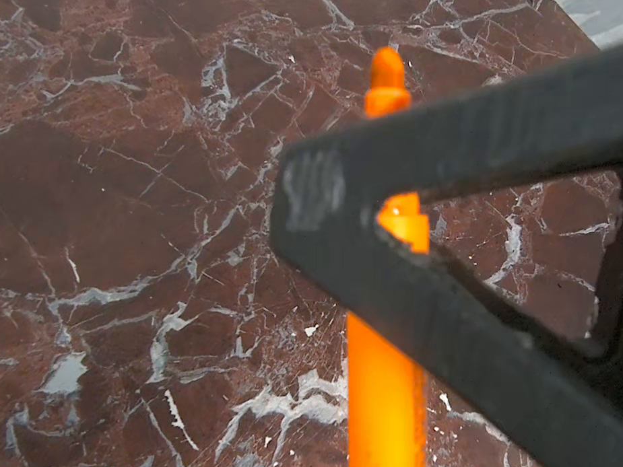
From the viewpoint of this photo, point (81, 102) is 31.3 centimetres away.
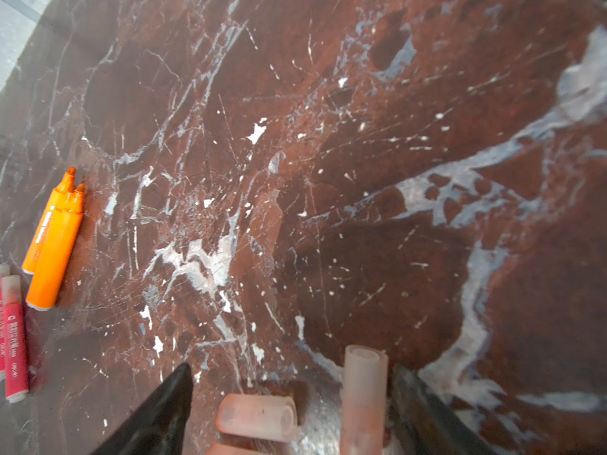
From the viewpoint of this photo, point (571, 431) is 7.8 centimetres away.
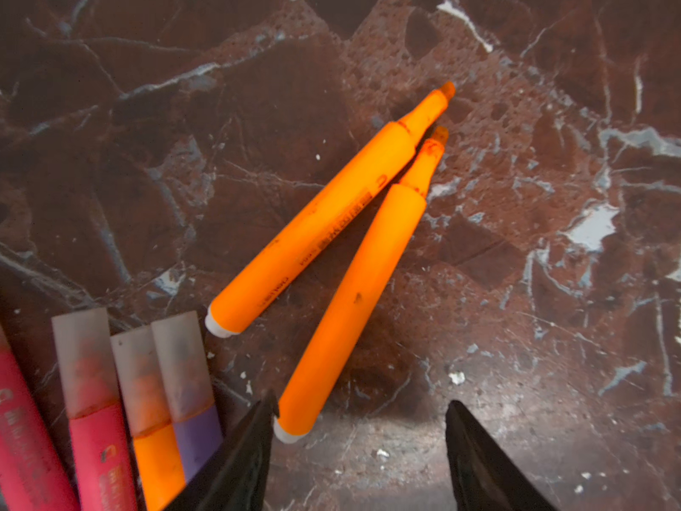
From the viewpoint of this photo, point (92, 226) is 12.5 centimetres away.
